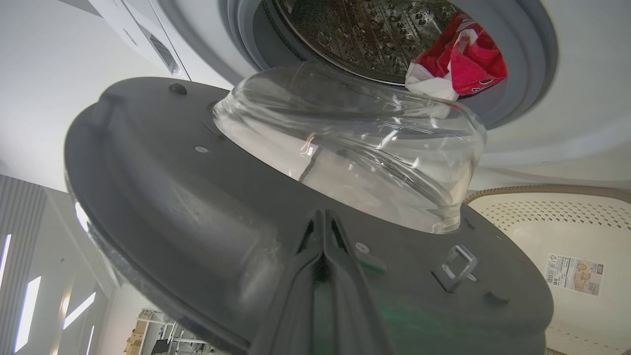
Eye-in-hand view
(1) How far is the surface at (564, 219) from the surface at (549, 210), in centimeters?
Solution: about 3.5 cm
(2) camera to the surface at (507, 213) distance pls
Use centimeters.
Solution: about 42.8 cm
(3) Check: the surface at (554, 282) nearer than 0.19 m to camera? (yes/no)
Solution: no
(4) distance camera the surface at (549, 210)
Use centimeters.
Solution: about 39.0 cm
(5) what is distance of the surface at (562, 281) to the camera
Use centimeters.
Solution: about 42.4 cm
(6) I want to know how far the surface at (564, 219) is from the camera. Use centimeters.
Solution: about 39.3 cm
